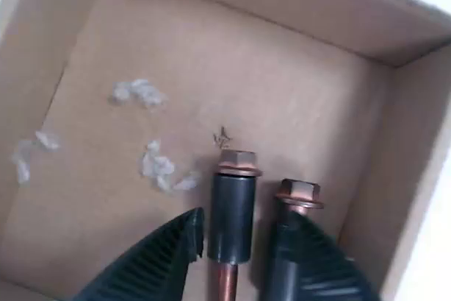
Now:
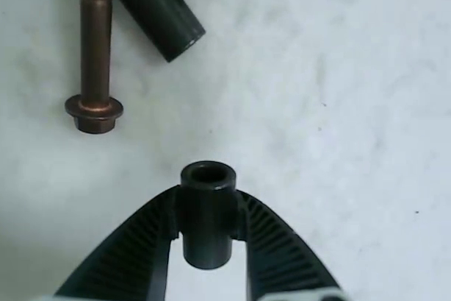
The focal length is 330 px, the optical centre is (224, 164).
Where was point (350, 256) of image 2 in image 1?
out of view
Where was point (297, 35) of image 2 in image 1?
out of view
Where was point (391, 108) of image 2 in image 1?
out of view
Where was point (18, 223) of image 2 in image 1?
out of view
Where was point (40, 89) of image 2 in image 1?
out of view
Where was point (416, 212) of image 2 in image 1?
out of view
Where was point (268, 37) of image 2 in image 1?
out of view
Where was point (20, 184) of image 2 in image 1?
out of view
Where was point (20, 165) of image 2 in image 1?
out of view
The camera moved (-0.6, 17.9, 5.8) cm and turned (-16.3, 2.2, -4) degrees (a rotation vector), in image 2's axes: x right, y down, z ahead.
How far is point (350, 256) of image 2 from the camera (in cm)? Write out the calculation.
Same point in image 1: out of view, so can't triangulate
Depth by eye ≈ 17.3 cm
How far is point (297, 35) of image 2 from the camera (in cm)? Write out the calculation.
Same point in image 1: out of view, so can't triangulate
Depth by eye ≈ 14.0 cm
